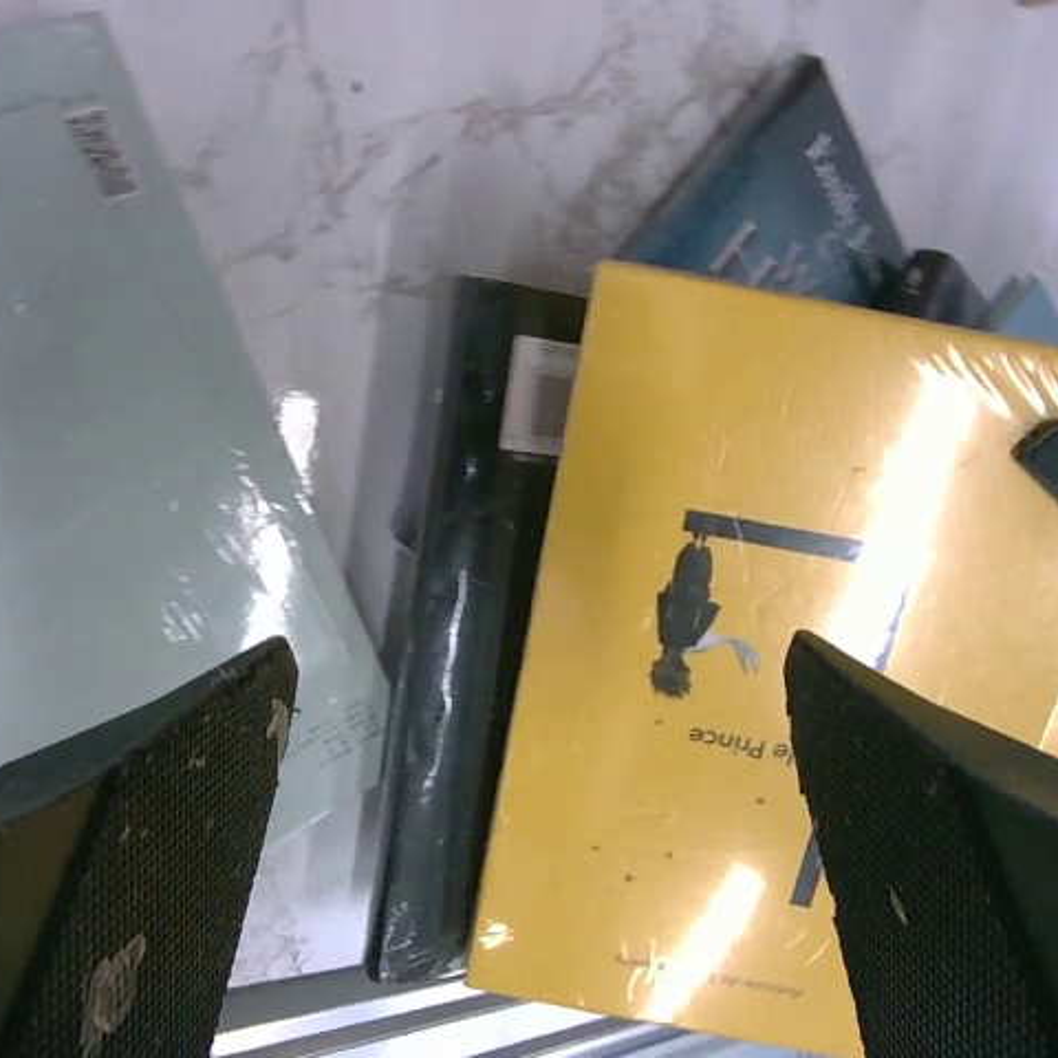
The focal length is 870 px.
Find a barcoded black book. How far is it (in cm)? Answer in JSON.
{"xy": [514, 351], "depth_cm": 23.4}
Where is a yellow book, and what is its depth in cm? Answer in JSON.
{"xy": [787, 463], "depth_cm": 21.6}
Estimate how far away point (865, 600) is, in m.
0.223
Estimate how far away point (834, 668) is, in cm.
11.9
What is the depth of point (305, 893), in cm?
29.2
